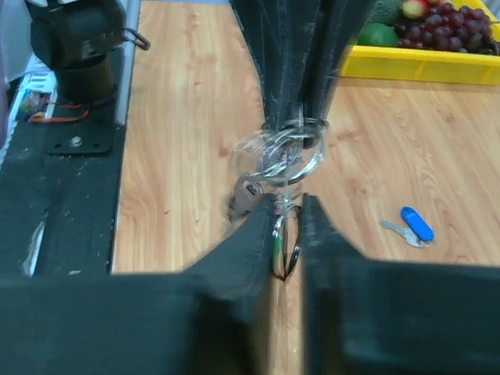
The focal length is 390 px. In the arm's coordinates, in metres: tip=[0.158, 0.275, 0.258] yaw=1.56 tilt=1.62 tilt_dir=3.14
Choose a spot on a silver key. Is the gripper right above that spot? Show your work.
Silver key: at (399, 230)
Spot straight below the gripper: (271, 207)
Gap right in the image: about 0.182 m
Gap up in the image: about 0.158 m, ignoring height (the point only appears below the landing spot because of the viewpoint)
Image right, in the arm's axes = (cos(yaw), sin(yaw)) = (cos(1.56), sin(1.56)) = (0.011, 1.000)
Image up, in the arm's axes = (-sin(yaw), cos(yaw)) = (-1.000, 0.011)
Move = gap right * image right + gap up * image up = 0.182 * (0.011, 1.000) + 0.158 * (-1.000, 0.011) = (-0.156, 0.184) m
Target = tip + move = (0.158, 0.275) + (-0.156, 0.184) = (0.002, 0.459) m
Length of the move = sqrt((-0.156)^2 + 0.184^2) = 0.241 m
Lined up (within 0.02 m)? 0.241 >= 0.02, so no
